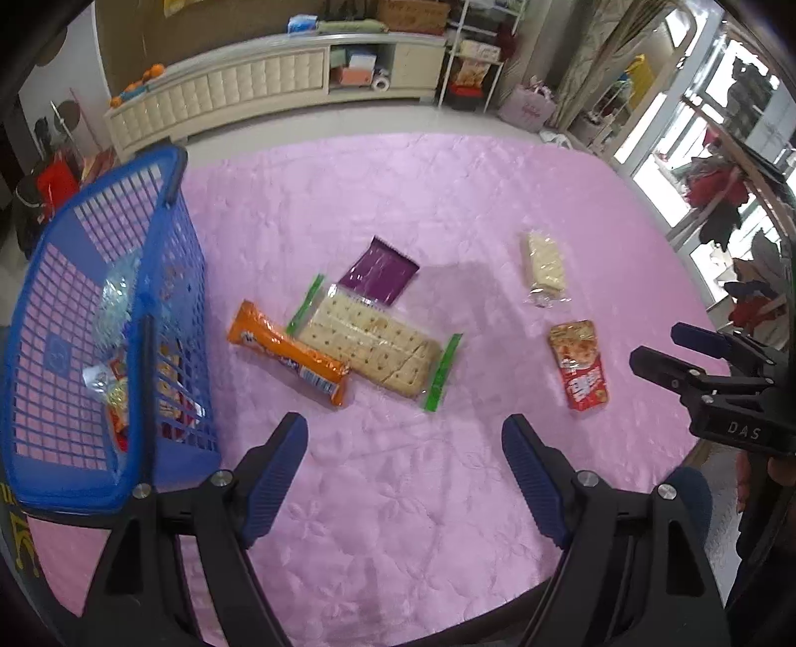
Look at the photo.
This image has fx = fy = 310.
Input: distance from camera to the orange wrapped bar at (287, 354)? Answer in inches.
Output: 8.6 inches
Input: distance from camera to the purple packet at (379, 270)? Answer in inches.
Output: 10.7 inches
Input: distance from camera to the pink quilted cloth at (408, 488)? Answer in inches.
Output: 8.1 inches
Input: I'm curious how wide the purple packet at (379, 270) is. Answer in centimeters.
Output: 5.3 centimeters
